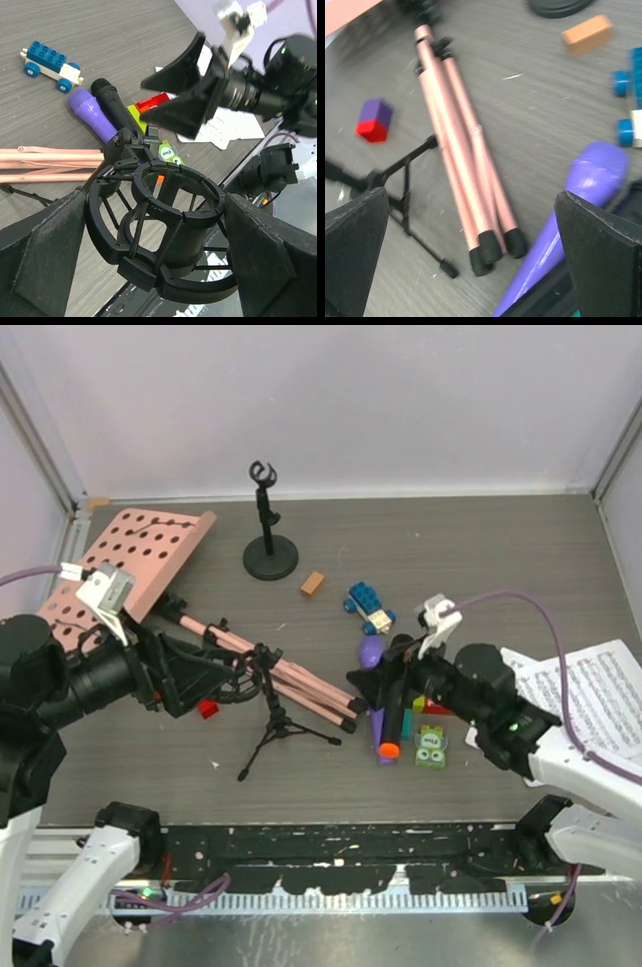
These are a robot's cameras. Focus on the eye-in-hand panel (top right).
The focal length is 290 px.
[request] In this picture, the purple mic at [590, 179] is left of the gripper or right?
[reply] right
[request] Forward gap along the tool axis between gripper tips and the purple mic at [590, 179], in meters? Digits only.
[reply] 0.070
